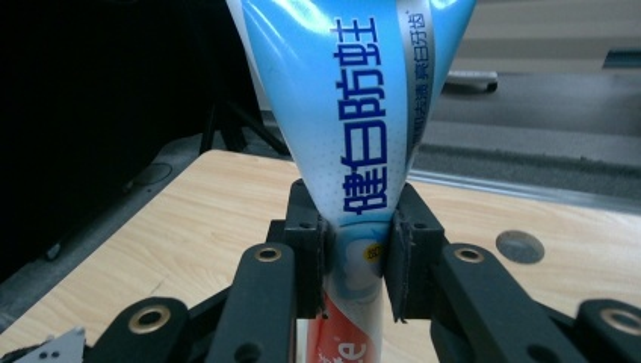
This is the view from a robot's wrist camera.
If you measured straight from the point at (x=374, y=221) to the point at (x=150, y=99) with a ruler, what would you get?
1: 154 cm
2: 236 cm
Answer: 1
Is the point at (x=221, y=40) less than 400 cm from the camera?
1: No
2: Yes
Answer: 2
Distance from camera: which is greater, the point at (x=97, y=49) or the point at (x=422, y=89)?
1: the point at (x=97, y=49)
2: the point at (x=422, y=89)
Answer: 1
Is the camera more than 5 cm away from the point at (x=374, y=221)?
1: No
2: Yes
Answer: 2
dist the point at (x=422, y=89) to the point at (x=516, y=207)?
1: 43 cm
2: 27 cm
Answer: 1
